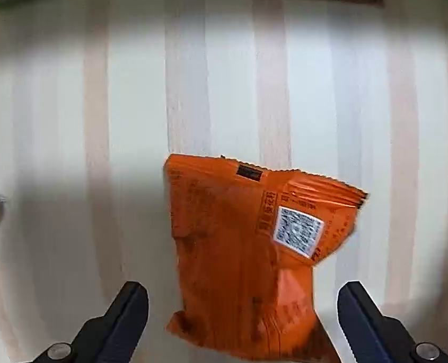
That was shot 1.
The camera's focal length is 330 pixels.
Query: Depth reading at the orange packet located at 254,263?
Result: 10.7 centimetres, roughly.
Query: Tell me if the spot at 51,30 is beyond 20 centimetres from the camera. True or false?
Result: False
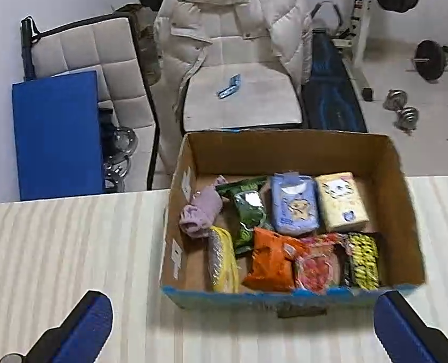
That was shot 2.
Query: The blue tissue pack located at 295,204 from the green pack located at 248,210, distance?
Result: Roughly 7.2 centimetres.
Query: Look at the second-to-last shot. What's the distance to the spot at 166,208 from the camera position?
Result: Estimated at 12.1 centimetres.
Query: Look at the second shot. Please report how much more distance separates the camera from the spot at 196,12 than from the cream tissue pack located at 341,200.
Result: Looks like 59.5 centimetres.
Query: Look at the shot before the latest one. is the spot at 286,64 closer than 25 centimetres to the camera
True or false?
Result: True
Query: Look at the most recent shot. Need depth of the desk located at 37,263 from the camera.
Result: 48.4 centimetres or so.
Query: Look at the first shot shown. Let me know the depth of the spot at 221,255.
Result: Somewhere near 11.2 centimetres.
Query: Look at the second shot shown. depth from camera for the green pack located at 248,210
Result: 45.6 centimetres.
